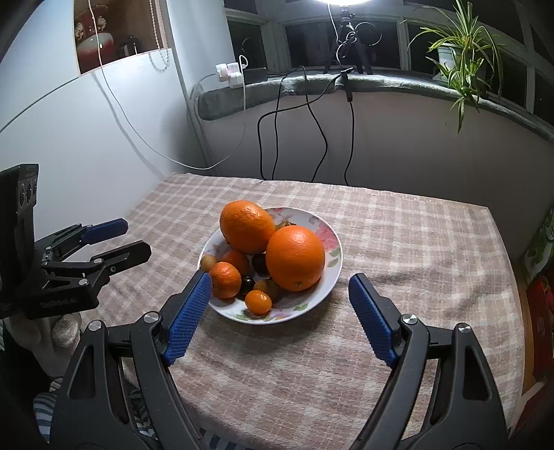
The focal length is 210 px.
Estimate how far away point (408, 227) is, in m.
0.283
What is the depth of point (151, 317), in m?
0.069
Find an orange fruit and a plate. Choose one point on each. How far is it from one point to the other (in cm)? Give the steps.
Orange fruit: at (295, 253), depth ≈ 20.6 cm
Plate: at (293, 305), depth ≈ 20.4 cm
Gap in the image plane ≈ 5.4 cm
Depth gap = 20.6 − 20.4 = 0.2 cm
Straight-line distance = √(gap in the image plane² + depth gap²) = √(5.4² + 0.2²) = 5.4 cm
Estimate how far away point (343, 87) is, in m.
0.371
